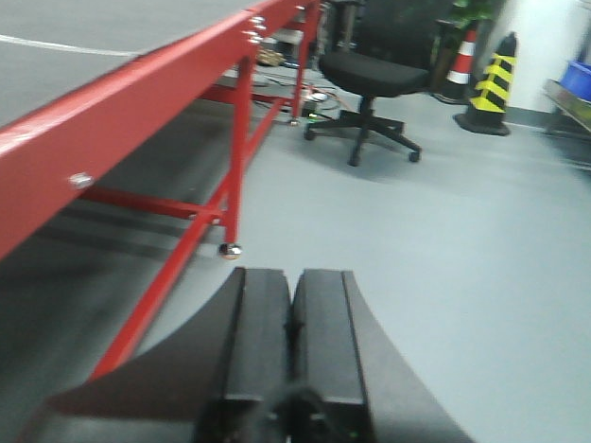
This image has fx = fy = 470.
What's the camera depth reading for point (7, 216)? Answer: 41.3 centimetres, roughly.
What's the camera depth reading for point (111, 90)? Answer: 54.1 centimetres, roughly.
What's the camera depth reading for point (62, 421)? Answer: 6.1 centimetres, roughly.
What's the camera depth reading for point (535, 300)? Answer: 165.1 centimetres, roughly.
